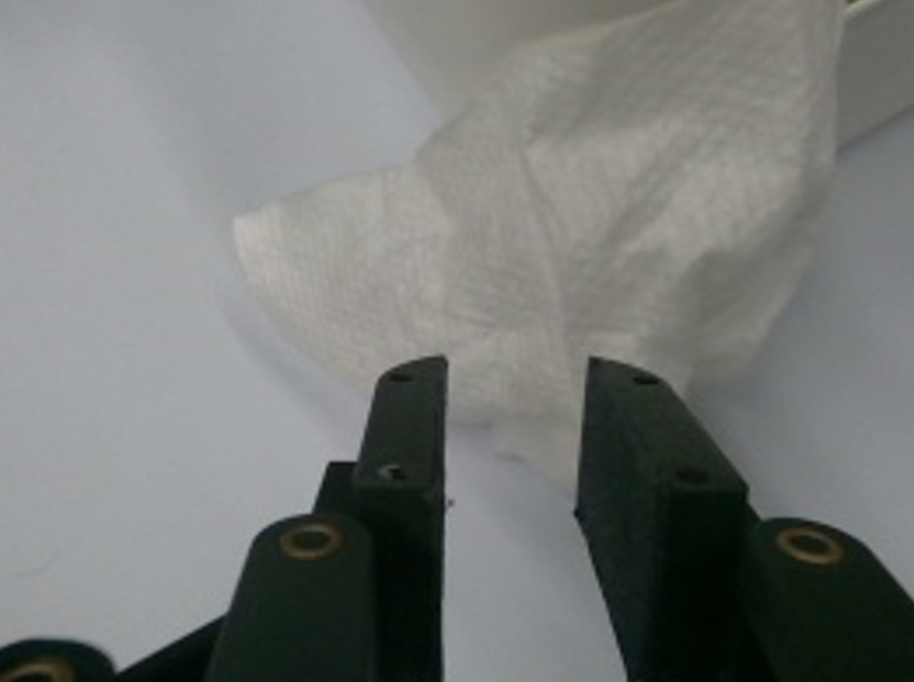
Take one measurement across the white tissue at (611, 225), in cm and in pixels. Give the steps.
Physical size ≈ 13.6 cm
Endpoints: (350, 383), (835, 90)
Size in the image = √((835 − 350)² + (383 − 90)²) = 567 px
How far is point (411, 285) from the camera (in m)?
0.194
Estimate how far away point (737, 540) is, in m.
0.074
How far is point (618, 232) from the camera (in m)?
0.148
